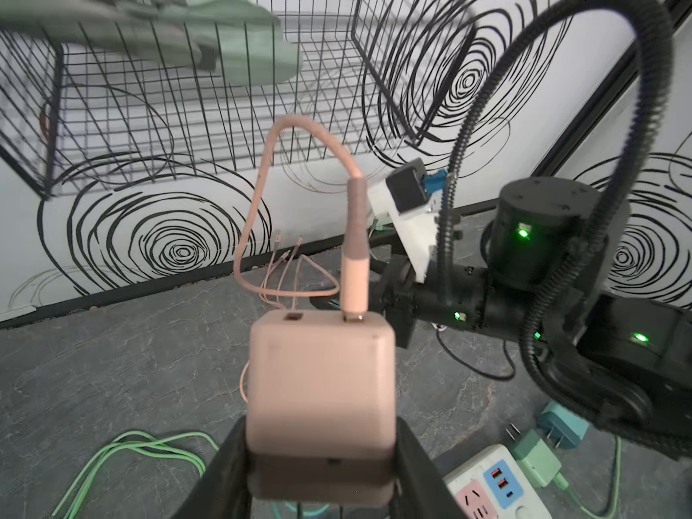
**Give me the depth of point x=427, y=491. Use m. Roughly is fine. Number only.**
0.06

**Guess how far point x=645, y=362 is from the lens. Use m. Roughly is fine. Number only.**
0.18

**How far off is point x=340, y=128 from whoever took this picture (m)? Roughly is fine. Number only.**
0.42

**Is point x=225, y=419 in front of point x=422, y=496, as seen from the camera?**
No.

**Find the distance between point x=341, y=348 and the camera. Use m. Roughly is fine. Number only.**
0.08

**What's the distance from my viewpoint to point x=478, y=155 (m)? Roughly is fine. Number only.**
0.58

